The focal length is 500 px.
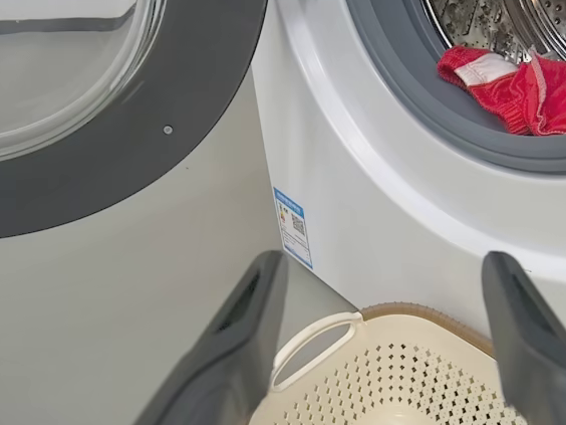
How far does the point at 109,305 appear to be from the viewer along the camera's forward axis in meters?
0.68

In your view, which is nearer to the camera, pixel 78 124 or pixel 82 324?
pixel 78 124

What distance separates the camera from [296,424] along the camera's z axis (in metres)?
0.43

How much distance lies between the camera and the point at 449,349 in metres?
0.43

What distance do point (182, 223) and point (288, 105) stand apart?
1.178 ft

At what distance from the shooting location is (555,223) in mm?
322

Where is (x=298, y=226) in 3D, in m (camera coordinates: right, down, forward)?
(0.019, 0.018, 0.637)

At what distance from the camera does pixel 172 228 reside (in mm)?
798

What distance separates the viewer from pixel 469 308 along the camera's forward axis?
0.41 meters

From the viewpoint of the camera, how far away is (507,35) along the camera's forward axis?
1.865ft

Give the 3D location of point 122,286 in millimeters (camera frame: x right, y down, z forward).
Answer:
(-213, 99, 706)

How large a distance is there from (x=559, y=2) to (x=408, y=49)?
0.998 feet

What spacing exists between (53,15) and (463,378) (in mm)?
440

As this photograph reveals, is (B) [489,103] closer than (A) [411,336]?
Yes

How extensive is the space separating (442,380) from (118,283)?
0.46 metres

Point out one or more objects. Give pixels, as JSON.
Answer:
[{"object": "grey rubber ring", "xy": [370, 4]}]

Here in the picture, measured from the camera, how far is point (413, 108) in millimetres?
390

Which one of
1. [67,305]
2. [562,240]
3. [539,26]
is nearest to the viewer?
[562,240]
